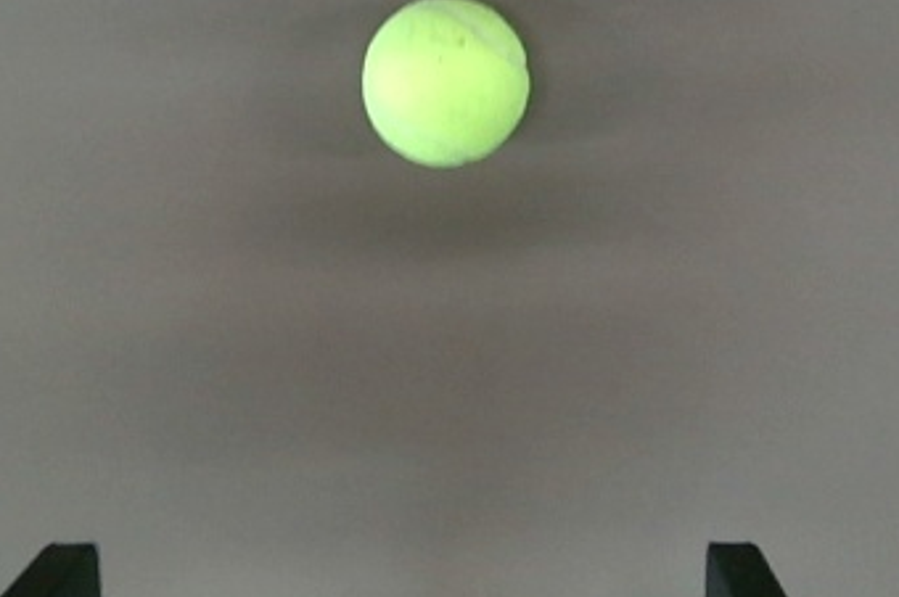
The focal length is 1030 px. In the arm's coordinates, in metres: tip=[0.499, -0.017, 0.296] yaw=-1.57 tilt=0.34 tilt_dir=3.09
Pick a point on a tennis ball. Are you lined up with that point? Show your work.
Tennis ball: pixel (448, 83)
Going straight down, the gripper lands at: (450, 75)
Gap right in the picture ~ -0.001 m
Gap up in the picture ~ -0.003 m
Picture right, in the arm's axes = (cos(yaw), sin(yaw)) = (cos(-1.57), sin(-1.57)) = (0.001, -1.000)
Picture up, in the arm's axes = (-sin(yaw), cos(yaw)) = (1.000, 0.001)
Move = gap right * picture right + gap up * picture up = -0.001 * (0.001, -1.000) + (-0.003) * (1.000, 0.001) = (-0.003, 0.001) m
Goal = tip + move = (0.499, -0.017) + (-0.003, 0.001) = (0.496, -0.016) m
Length of the move = sqrt((-0.003)**2 + 0.001**2) = 0.003 m
Lined up (within 0.02 m)? 0.003 < 0.02, so yes
